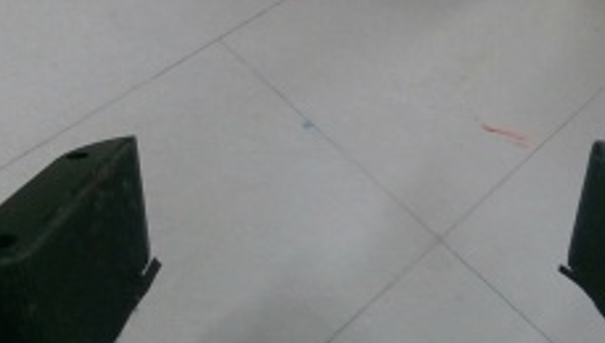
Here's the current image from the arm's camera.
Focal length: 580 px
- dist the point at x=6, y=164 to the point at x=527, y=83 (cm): 15
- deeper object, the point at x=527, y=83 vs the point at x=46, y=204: point at x=527, y=83
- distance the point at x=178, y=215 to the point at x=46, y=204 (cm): 7
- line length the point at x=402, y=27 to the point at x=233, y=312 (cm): 11
